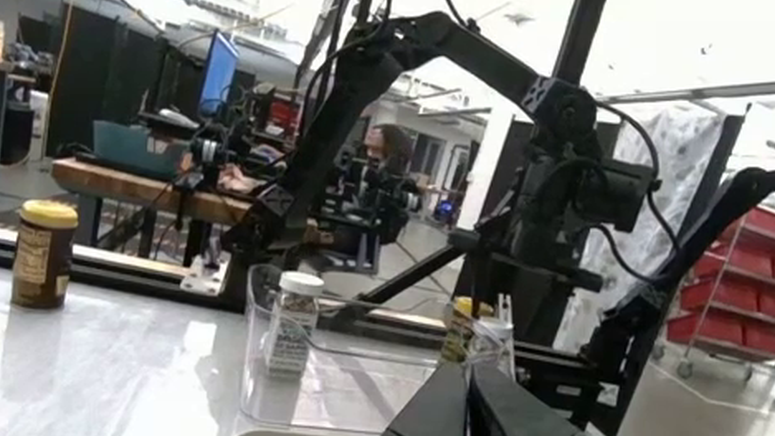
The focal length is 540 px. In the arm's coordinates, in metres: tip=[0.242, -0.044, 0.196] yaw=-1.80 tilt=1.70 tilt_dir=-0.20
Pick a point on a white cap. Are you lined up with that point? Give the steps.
White cap: pixel (298, 283)
Where the gripper would land if lowered vertically: below the picture
Error right in the picture ≈ -0.105 m
Error up in the picture ≈ 0.376 m
Picture right, in the arm's axes = (cos(yaw), sin(yaw)) = (cos(-1.80), sin(-1.80)) = (-0.227, -0.974)
Picture up, in the arm's axes = (-sin(yaw), cos(yaw)) = (0.974, -0.227)
Move = error right × picture right + error up × picture up = -0.105 × (-0.227, -0.974) + 0.376 × (0.974, -0.227) = (0.390, 0.017) m
Target = tip + move = (0.242, -0.044) + (0.390, 0.017) = (0.632, -0.027) m
Distance to move = √(0.390² + 0.017²) = 0.390 m
Lined up (within 0.02 m)? 0.390 ≥ 0.02, so no
